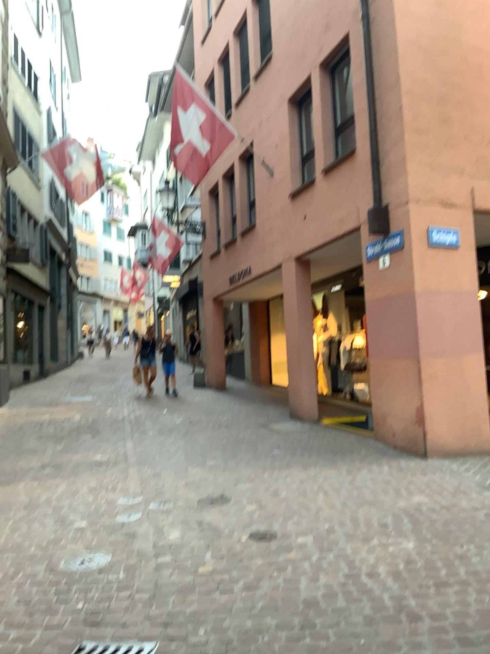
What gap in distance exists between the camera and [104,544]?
12.3ft

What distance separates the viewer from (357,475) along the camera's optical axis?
461cm

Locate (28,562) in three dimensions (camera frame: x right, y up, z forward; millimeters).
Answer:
(-1333, -1494, 3377)

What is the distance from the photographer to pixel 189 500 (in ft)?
14.5

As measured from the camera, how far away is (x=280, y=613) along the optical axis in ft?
8.68

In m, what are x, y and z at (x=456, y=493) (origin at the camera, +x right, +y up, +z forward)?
(1.58, -1.28, 4.06)

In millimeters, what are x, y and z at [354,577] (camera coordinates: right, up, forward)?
(611, -1419, 3016)

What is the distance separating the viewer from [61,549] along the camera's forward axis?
3635 millimetres

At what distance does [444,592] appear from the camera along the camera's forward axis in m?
2.82

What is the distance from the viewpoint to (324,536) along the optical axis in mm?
3668

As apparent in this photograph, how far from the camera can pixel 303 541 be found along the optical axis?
3.61 metres

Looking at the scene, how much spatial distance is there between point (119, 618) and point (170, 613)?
0.80 feet

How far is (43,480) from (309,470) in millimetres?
2366

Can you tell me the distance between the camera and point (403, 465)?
4758mm
